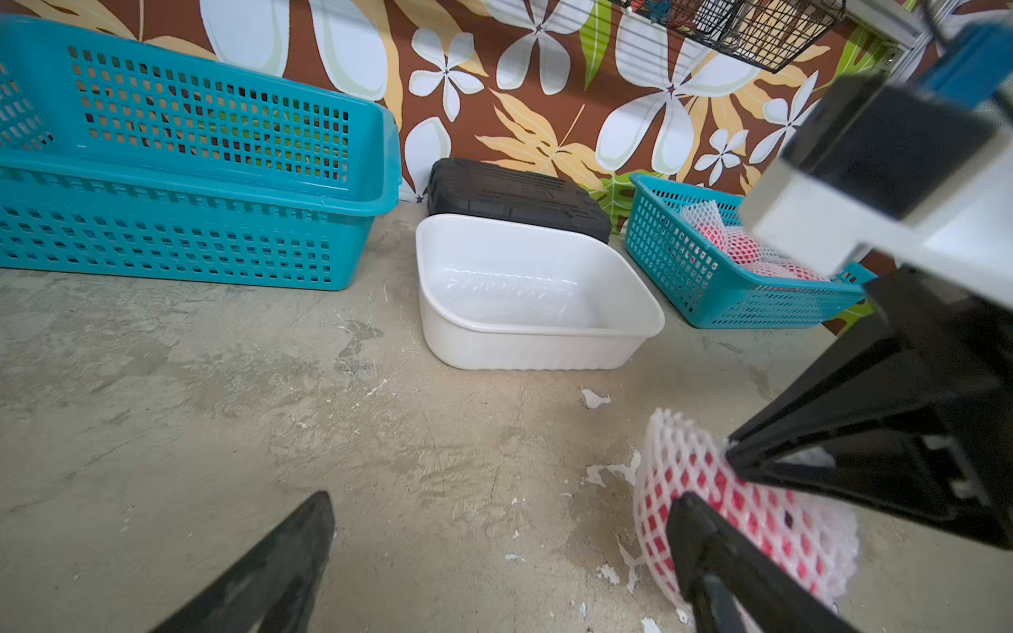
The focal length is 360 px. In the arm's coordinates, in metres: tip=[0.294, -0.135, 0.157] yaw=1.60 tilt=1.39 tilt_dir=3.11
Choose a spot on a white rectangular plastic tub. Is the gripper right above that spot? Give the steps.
White rectangular plastic tub: at (532, 297)
Spot straight below the gripper: below the image
Gap right in the image ≈ 0.076 m
Gap up in the image ≈ 0.299 m
Image right, in the arm's axes = (cos(yaw), sin(yaw)) = (cos(1.60), sin(1.60)) = (-0.029, 1.000)
Image up, in the arm's axes = (-sin(yaw), cos(yaw)) = (-1.000, -0.029)
Move = gap right × image right + gap up × image up = 0.076 × (-0.029, 1.000) + 0.299 × (-1.000, -0.029) = (-0.301, 0.067) m
Goal = tip + move = (0.294, -0.135) + (-0.301, 0.067) = (-0.007, -0.068) m
Distance to move = √((-0.301)² + 0.067²) = 0.308 m
Lined up (within 0.02 m)? 0.308 ≥ 0.02, so no
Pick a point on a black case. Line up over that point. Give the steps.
Black case: at (472, 188)
Spot straight below the gripper: below the image
Gap right in the image ≈ -0.020 m
Gap up in the image ≈ 0.388 m
Image right, in the arm's axes = (cos(yaw), sin(yaw)) = (cos(1.60), sin(1.60)) = (-0.029, 1.000)
Image up, in the arm's axes = (-sin(yaw), cos(yaw)) = (-1.000, -0.029)
Move = gap right × image right + gap up × image up = -0.020 × (-0.029, 1.000) + 0.388 × (-1.000, -0.029) = (-0.387, -0.031) m
Goal = tip + move = (0.294, -0.135) + (-0.387, -0.031) = (-0.093, -0.166) m
Distance to move = √((-0.387)² + (-0.031)²) = 0.388 m
Lined up before moving (within 0.02 m)? 0.388 ≥ 0.02, so no
